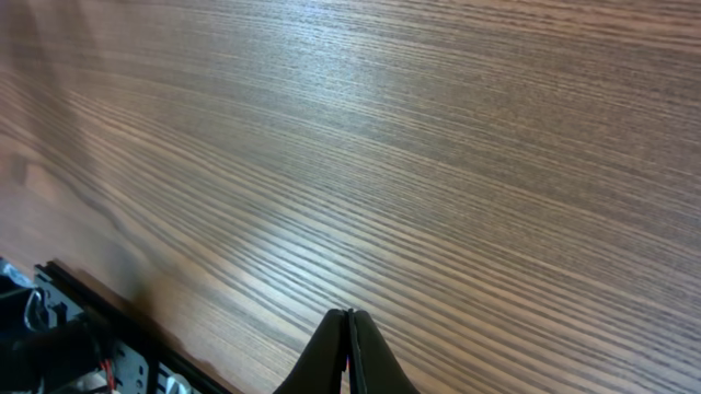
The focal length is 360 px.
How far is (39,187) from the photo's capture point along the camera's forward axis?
45.4cm

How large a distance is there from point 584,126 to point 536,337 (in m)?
0.122

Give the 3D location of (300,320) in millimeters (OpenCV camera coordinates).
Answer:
(-37, 100, 286)

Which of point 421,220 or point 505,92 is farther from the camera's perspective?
point 421,220

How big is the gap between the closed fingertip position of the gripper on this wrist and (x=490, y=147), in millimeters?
151

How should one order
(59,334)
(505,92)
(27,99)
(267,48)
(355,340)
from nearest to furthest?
(355,340), (505,92), (267,48), (59,334), (27,99)

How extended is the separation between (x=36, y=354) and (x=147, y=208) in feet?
0.547

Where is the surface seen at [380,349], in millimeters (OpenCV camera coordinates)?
(6, 29, 68)

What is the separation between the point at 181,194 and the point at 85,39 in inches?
7.92

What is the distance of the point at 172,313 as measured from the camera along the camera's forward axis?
36.4 cm

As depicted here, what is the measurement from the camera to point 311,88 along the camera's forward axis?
25.2cm

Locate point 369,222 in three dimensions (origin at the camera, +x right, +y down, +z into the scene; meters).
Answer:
(0.016, 0.018, 0.246)

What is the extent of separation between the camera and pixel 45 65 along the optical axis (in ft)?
1.334

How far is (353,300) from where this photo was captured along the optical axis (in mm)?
261

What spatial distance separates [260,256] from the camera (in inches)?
11.68

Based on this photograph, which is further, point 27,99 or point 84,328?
point 27,99

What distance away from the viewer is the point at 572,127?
185mm

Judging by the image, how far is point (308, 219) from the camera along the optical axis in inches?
10.60

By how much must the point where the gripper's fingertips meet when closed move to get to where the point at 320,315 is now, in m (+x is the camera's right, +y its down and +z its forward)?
(-0.020, 0.058, 0.182)

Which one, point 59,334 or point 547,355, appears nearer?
point 547,355

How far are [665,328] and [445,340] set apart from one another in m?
0.115

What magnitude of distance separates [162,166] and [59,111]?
7.31 inches

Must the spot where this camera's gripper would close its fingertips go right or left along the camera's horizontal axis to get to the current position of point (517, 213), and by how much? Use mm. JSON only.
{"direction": "right", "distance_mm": 98}

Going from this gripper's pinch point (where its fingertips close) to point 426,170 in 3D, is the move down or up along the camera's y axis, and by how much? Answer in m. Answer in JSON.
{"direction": "up", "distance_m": 0.051}

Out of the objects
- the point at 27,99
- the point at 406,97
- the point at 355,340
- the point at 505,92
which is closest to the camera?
the point at 355,340

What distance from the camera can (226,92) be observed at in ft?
0.946

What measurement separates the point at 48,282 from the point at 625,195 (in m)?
0.568
